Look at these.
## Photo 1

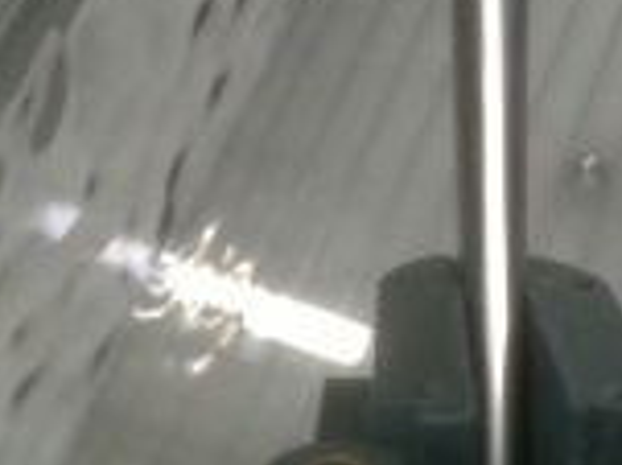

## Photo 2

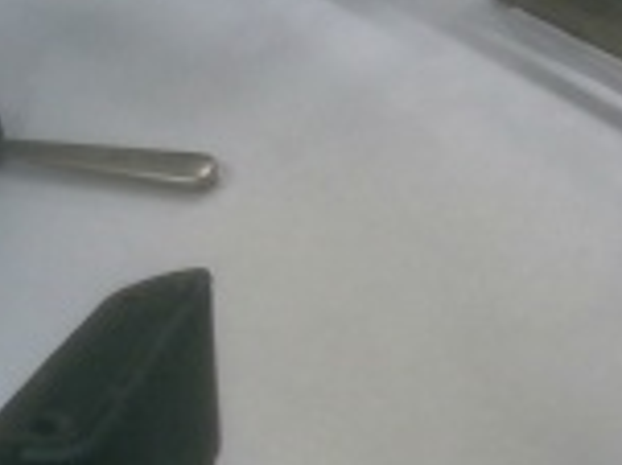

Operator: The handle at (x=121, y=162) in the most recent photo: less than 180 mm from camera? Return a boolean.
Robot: False
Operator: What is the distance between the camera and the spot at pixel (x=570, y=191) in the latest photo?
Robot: 253 mm.
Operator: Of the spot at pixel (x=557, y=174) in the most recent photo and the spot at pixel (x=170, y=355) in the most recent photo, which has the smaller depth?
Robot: The spot at pixel (x=170, y=355) in the most recent photo.
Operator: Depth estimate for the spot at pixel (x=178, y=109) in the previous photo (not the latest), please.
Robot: 168 mm.
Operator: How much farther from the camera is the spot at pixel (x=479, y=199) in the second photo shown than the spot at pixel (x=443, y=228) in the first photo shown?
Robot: 76 mm.
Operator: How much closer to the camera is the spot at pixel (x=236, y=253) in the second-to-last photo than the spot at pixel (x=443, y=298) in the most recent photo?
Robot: 54 mm.
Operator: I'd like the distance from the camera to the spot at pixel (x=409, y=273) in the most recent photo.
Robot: 248 mm.
